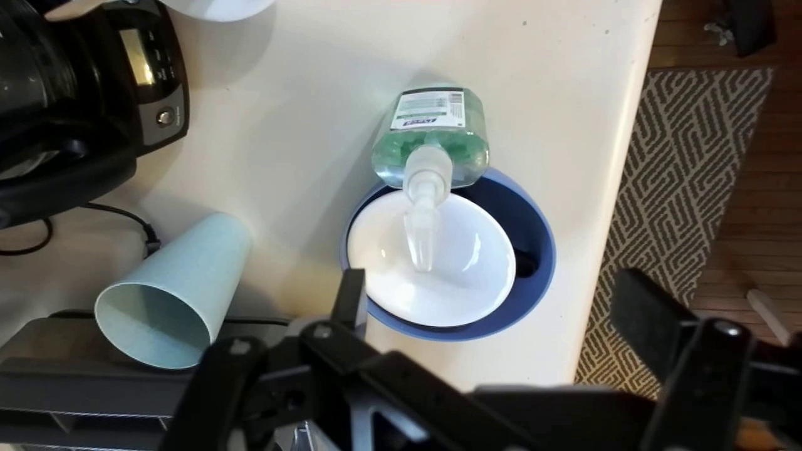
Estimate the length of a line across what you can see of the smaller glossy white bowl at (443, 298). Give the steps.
Physical size ≈ 13.4 cm
Edges: (347, 254), (515, 264)
Size in pixels = √((515 − 347)² + (264 − 254)²) = 168 px
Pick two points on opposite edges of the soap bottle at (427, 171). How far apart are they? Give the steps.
Physical size ≈ 5.8 cm
Edges: (375, 142), (457, 187)
Size in pixels = √((457 − 375)² + (187 − 142)²) = 94 px
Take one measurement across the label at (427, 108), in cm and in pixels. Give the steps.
Physical size ≈ 4.6 cm
Edges: (396, 109), (464, 107)
Size in pixels = √((464 − 396)² + (109 − 107)²) = 68 px
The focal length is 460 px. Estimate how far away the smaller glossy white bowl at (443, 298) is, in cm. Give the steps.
Distance = focal length × physical size ÷ size in pixels = 460 × 13.4 ÷ 168 = 36.7 cm
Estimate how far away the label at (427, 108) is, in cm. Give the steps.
Distance = focal length × physical size ÷ size in pixels = 460 × 4.6 ÷ 68 = 31.1 cm
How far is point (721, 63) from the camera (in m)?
1.18
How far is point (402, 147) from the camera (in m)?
0.28
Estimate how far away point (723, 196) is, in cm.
137.5
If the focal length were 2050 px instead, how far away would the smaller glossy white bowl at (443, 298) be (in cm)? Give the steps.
Distance = focal length × physical size ÷ size in pixels = 2050 × 13.4 ÷ 168 = 163.5 cm
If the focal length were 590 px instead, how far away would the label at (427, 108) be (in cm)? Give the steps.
Distance = focal length × physical size ÷ size in pixels = 590 × 4.6 ÷ 68 = 39.9 cm
